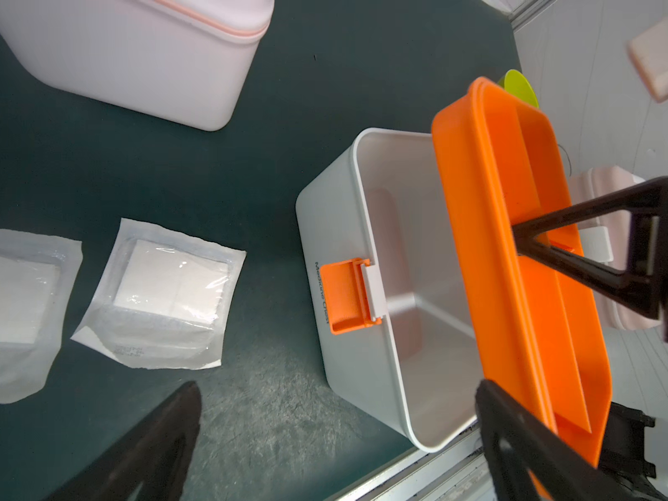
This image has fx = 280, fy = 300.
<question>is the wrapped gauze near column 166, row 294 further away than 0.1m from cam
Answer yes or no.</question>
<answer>Yes</answer>
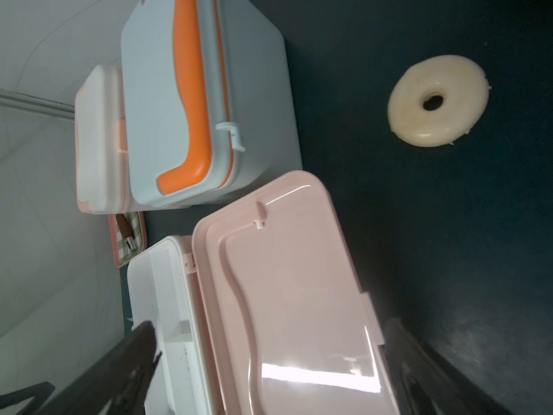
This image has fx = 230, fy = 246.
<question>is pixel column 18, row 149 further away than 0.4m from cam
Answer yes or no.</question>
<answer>Yes</answer>
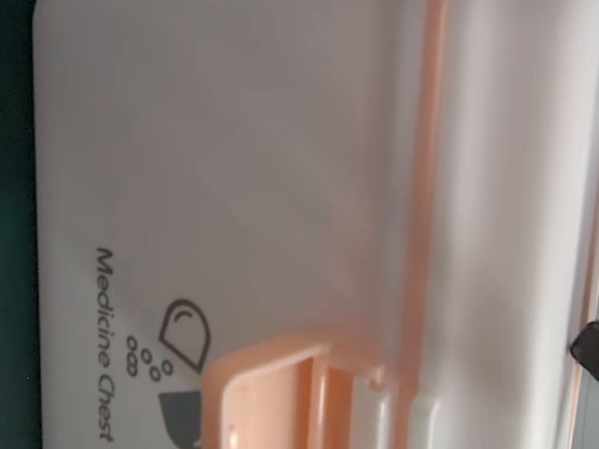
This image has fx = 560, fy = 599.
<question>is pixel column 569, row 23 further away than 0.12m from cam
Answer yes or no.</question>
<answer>No</answer>
